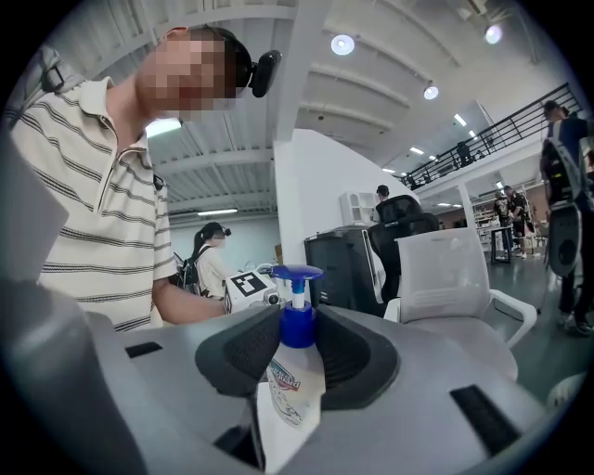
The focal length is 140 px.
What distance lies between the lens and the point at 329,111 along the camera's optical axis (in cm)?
386.0

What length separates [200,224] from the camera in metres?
3.938

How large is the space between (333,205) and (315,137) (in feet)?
5.534

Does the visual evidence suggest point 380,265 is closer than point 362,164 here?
Yes

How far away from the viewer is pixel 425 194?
3.597 m

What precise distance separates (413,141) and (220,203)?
700.1 cm

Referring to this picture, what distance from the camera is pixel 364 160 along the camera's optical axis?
298.6 centimetres

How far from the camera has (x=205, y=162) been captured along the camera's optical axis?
1871 mm

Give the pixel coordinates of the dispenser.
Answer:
[295, 391]

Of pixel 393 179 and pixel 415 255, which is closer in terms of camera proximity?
pixel 415 255

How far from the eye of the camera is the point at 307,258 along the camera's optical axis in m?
1.557

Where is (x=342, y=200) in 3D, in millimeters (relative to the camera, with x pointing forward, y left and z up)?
(2673, -869, 733)

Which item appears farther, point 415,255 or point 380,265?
point 380,265

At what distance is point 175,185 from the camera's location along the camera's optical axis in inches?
96.00

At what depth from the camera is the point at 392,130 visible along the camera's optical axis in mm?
4283

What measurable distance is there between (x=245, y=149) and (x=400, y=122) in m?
5.947

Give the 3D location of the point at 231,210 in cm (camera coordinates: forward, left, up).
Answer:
(385.9, 194.7, 81.1)

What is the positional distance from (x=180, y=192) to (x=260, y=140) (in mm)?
2509
